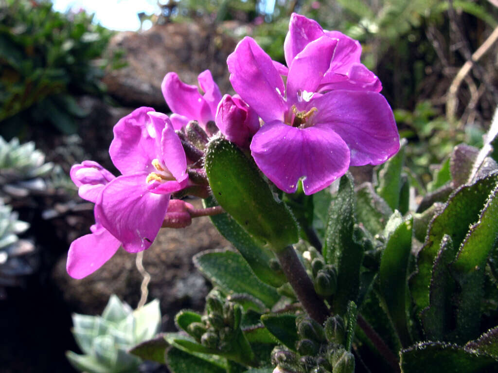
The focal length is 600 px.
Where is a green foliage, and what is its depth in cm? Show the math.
Location: (247, 195)
Edges: (207, 145), (287, 244)
Apparent size = √((287 - 207)² + (244 - 145)²) = 127 px
Actual size ≈ 1.6 cm
Distance = focal length × actual size / apparent size = 600 × 1.6 / 127 = 7.6 cm
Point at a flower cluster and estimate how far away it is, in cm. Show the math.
Location: (249, 118)
Edges: (69, 248), (373, 74)
Apparent size = √((373 - 69)² + (248 - 74)²) = 350 px
Actual size ≈ 4.4 cm
Distance = focal length × actual size / apparent size = 600 × 4.4 / 350 = 7.5 cm
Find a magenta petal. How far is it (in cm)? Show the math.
Location: (300, 155)
Edges: (250, 147), (348, 163)
Apparent size = √((348 - 250)² + (163 - 147)²) = 99 px
Actual size ≈ 1.2 cm
Distance = focal length × actual size / apparent size = 600 × 1.2 / 99 = 7.3 cm
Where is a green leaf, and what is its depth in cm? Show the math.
Location: (344, 246)
Edges: (342, 177), (344, 313)
Apparent size = √((344 - 342)² + (313 - 177)²) = 136 px
Actual size ≈ 2.0 cm
Distance = focal length × actual size / apparent size = 600 × 2.0 / 136 = 8.8 cm
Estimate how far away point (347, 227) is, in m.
0.086
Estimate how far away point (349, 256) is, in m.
0.086
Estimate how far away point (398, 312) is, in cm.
8.7
